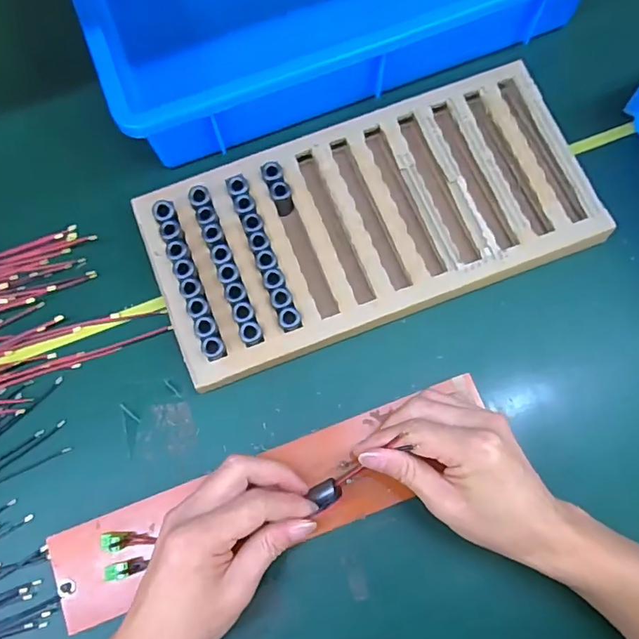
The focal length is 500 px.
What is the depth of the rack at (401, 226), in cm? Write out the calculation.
Opposite edges: (164, 302), (572, 150)
Actual size ≈ 36.7 cm
Size in the image = √((572 − 164)² + (302 − 150)²) = 435 px
Depth = focal length × actual size ÷ size in the image = 500 × 36.7 ÷ 435 = 42.2 cm
